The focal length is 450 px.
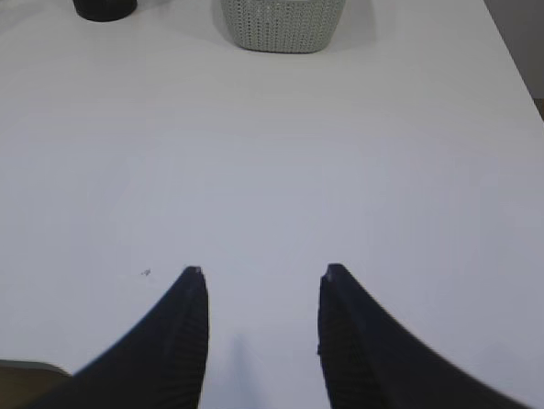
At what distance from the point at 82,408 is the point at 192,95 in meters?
0.455

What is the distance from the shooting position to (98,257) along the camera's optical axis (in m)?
0.367

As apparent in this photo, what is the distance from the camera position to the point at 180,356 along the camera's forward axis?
8.5cm

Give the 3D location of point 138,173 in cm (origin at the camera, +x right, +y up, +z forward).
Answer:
(-12.6, 2.9, 42.0)

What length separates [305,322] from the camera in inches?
13.59

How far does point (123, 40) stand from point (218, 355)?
1.307ft

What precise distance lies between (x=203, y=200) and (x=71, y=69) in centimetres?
24.3

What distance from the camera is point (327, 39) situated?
21.01 inches

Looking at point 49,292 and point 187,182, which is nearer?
point 49,292

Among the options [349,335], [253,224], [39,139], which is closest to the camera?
[349,335]

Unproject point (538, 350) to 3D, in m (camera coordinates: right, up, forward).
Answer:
(0.195, -0.107, 0.341)

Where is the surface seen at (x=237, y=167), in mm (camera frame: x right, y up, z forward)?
(-34, 35, 430)

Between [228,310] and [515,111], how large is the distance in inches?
14.95

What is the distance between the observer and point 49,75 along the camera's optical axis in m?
0.494

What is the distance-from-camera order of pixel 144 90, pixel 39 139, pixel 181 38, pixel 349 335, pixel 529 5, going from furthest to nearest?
pixel 529 5 > pixel 181 38 > pixel 144 90 > pixel 39 139 > pixel 349 335

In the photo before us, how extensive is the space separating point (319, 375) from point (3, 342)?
0.226m

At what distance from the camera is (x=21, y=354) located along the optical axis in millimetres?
322

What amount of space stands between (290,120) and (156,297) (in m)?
0.228

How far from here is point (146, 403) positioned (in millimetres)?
64

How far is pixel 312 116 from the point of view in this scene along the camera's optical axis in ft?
1.568

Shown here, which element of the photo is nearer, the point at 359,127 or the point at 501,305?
the point at 501,305

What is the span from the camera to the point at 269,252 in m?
0.378

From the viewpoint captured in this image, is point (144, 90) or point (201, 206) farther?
point (144, 90)
